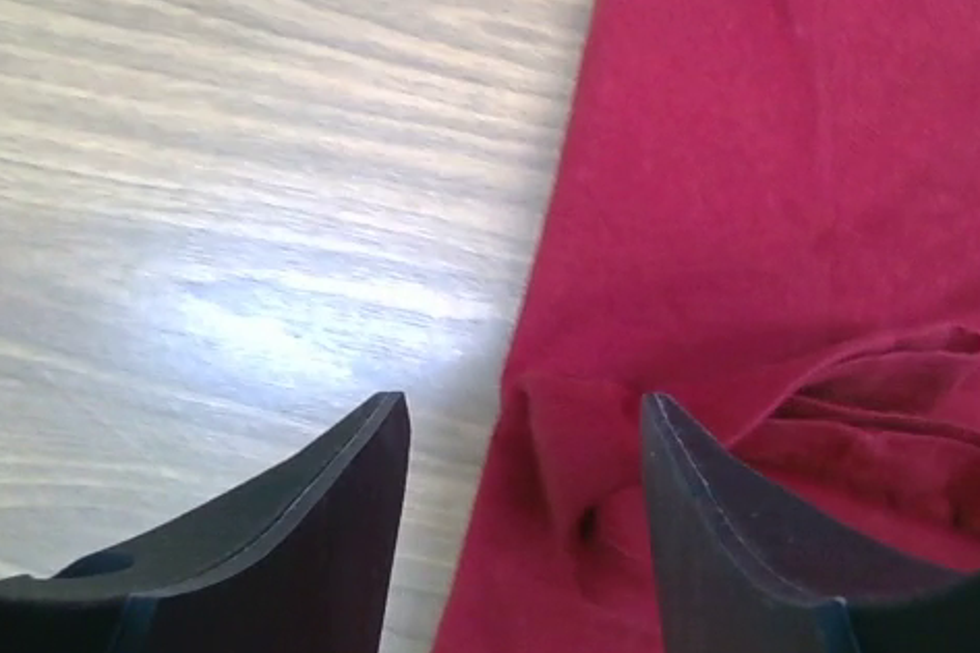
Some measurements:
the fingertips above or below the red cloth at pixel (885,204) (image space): below
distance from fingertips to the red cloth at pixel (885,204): 13.3 cm
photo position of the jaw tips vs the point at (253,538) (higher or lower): higher
